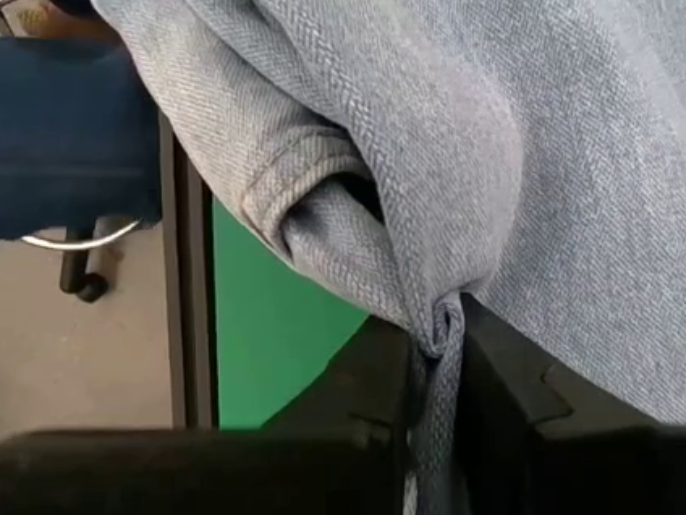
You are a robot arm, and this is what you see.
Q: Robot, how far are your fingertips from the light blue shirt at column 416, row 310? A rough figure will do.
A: 2 cm.
